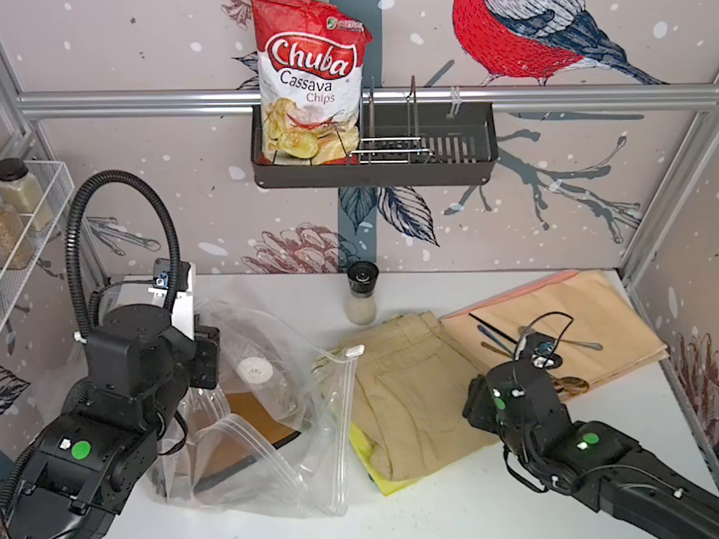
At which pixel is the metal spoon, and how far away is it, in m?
(592, 344), 1.120 m
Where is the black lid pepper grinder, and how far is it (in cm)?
(362, 274), 107.8 cm
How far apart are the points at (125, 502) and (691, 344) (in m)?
1.06
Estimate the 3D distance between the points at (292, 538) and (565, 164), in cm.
87.5
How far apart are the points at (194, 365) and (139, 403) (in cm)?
12.1
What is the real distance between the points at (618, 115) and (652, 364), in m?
0.48
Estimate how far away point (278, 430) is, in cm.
89.7
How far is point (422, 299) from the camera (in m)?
1.19
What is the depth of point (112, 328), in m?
0.47
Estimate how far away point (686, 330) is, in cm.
108.8
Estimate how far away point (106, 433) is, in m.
0.46
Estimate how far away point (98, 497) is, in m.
0.43
